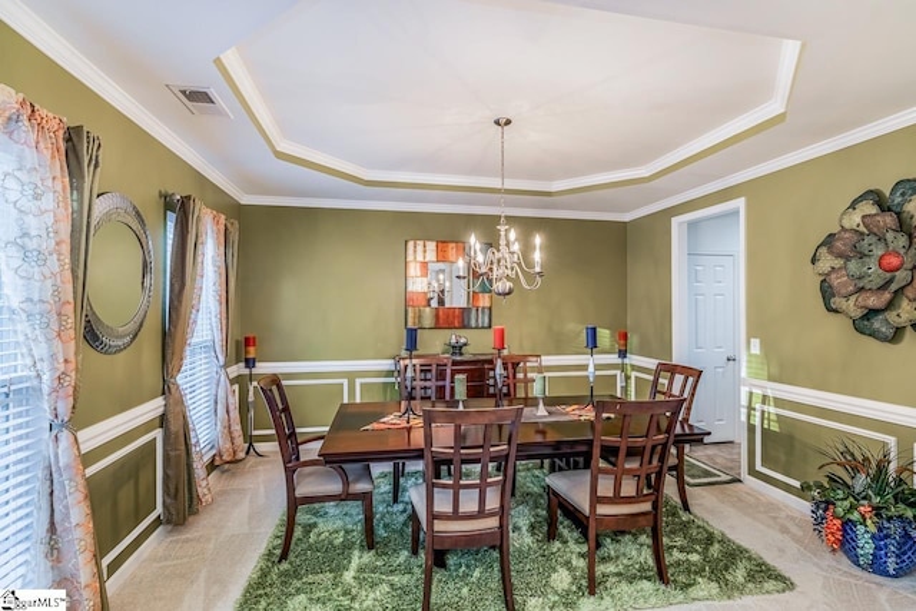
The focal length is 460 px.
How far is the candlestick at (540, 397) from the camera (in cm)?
299.0
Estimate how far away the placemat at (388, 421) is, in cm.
285.0
